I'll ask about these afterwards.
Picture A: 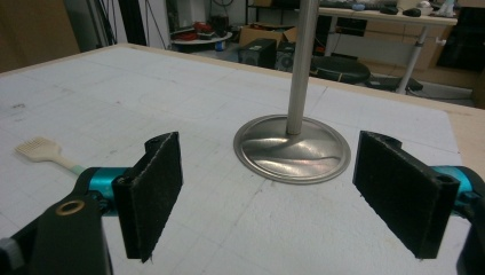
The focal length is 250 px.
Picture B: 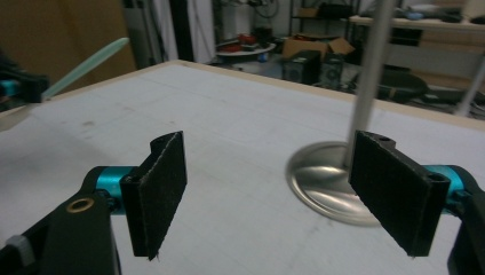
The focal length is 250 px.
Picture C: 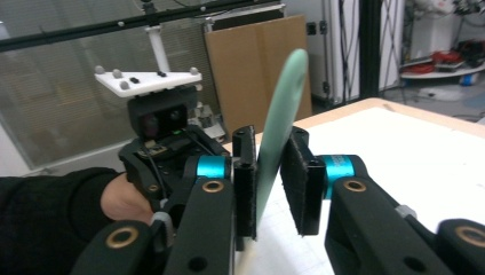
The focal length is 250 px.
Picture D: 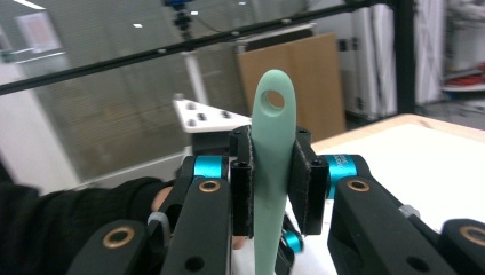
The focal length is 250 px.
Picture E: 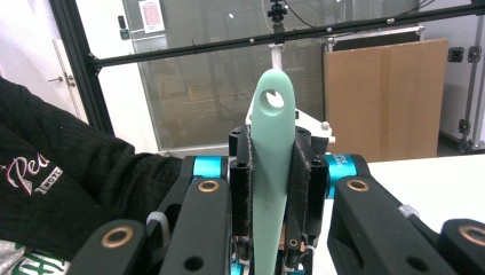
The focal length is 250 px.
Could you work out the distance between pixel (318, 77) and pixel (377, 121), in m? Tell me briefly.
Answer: Roughly 0.773 m.
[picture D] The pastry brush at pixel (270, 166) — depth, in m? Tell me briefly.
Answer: It's roughly 0.102 m from the lens.
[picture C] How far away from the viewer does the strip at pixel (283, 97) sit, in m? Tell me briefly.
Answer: The camera is 0.087 m from the strip at pixel (283, 97).
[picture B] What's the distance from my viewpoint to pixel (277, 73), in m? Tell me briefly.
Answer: Approximately 2.653 m.
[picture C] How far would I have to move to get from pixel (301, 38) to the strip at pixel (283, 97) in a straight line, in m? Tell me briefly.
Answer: About 1.988 m apart.
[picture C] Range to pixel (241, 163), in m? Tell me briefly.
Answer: 0.084 m.
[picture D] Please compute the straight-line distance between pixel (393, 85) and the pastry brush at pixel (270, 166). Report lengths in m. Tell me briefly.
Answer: It comes to 1.542 m.
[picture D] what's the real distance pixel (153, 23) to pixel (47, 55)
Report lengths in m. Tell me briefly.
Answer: Close to 0.947 m.
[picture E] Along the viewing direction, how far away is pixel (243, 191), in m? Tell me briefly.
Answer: Estimated at 0.082 m.
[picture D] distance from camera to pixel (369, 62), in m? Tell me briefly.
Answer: Approximately 1.895 m.
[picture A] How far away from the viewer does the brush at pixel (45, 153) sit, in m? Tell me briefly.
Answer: The camera is 0.301 m from the brush at pixel (45, 153).
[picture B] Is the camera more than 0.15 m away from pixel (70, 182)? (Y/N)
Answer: Y
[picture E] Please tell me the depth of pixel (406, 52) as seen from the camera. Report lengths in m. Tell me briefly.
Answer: 1.607 m or so.
